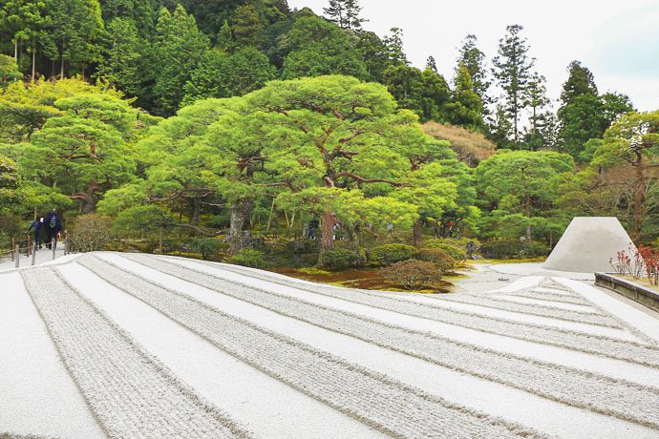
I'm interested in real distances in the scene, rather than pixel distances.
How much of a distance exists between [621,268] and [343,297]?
6140 millimetres

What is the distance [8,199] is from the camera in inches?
504

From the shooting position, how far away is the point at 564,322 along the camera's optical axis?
5.62 meters

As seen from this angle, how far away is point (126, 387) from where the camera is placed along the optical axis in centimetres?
335

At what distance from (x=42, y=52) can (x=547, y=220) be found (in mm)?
29300

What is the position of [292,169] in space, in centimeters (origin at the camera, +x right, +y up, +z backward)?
(-86, 117, -1132)

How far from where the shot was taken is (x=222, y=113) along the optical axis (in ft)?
46.0

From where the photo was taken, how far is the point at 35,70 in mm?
30234

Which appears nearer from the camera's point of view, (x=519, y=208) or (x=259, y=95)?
(x=259, y=95)

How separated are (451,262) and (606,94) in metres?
19.4

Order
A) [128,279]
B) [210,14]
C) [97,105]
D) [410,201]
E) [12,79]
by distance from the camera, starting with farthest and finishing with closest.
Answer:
[210,14], [12,79], [97,105], [410,201], [128,279]

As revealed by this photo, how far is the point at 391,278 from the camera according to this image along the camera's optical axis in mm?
9919

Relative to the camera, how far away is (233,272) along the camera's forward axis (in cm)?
961

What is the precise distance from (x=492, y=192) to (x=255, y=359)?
1636cm

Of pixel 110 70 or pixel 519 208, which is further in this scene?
pixel 110 70

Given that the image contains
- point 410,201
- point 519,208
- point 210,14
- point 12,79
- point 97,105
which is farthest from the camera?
point 210,14

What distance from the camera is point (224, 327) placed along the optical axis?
5.09 m

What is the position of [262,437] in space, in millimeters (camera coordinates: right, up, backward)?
(-362, -1173, -2596)

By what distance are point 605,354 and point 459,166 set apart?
1362cm

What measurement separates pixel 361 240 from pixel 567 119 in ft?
61.6

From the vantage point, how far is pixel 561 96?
33.1m

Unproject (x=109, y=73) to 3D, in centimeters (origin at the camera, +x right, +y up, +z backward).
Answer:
(-1326, 883, -2920)

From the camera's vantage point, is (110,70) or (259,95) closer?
(259,95)
